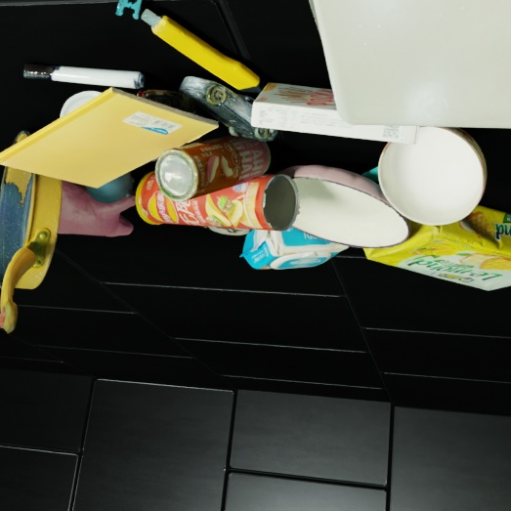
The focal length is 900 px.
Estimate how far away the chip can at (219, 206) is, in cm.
111.8
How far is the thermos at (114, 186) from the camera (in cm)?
107.9
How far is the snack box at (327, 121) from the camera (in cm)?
87.4
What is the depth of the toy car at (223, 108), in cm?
94.3
